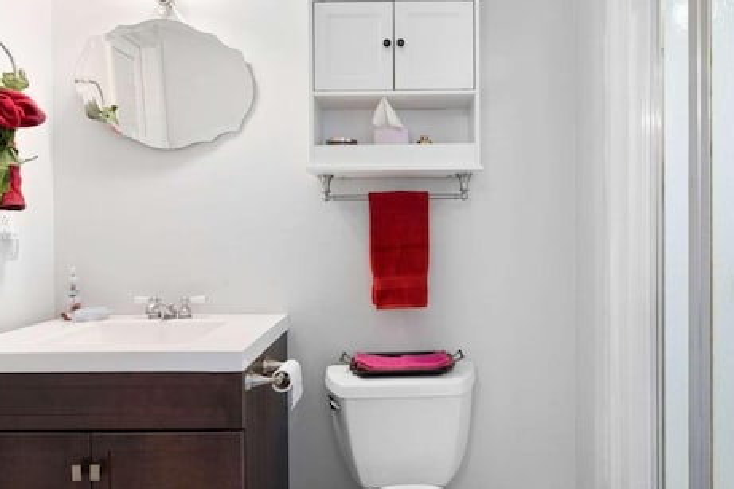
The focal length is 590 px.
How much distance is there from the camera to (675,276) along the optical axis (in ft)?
4.85

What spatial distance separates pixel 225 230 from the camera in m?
2.04

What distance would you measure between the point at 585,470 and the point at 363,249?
3.36 feet

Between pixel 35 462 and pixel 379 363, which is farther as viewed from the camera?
pixel 379 363

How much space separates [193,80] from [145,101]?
17cm

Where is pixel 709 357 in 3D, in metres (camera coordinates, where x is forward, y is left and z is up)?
(1.31, -0.77, -0.25)

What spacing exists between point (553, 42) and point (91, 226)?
5.53 feet

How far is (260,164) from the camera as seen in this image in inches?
80.0

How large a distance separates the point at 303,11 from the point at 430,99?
0.54 m

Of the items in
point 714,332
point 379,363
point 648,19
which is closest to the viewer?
point 714,332

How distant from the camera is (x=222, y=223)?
2040 millimetres

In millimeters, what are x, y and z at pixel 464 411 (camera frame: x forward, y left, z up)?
(1808, -297, -508)

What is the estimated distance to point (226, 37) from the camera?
2022mm

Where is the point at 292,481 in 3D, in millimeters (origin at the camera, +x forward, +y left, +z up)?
(2052, 252, -806)

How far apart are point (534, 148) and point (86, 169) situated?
1.52 meters

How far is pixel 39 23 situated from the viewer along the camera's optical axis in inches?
78.2

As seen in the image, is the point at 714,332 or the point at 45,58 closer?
the point at 714,332

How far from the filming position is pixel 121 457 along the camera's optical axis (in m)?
1.40

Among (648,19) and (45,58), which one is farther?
(45,58)

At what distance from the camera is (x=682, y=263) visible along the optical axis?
4.72 feet

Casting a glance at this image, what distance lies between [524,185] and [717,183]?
0.77 metres

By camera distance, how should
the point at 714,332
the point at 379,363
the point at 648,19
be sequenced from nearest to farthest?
1. the point at 714,332
2. the point at 648,19
3. the point at 379,363

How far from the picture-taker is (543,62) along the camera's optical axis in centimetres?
198
